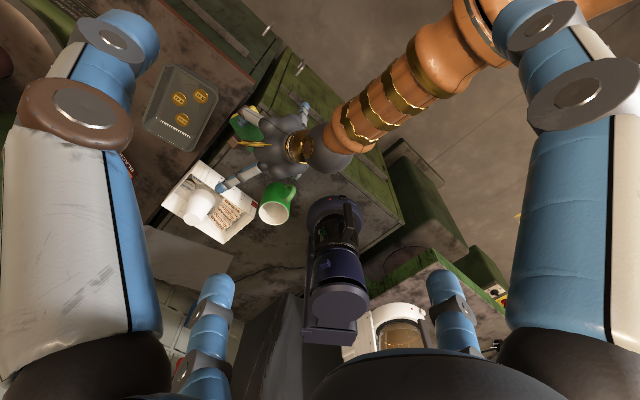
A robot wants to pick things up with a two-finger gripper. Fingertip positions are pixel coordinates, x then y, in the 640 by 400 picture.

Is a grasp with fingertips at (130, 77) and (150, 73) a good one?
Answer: No

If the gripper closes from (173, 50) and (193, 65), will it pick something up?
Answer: No

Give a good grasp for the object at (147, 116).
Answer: [[145, 86], [167, 111]]

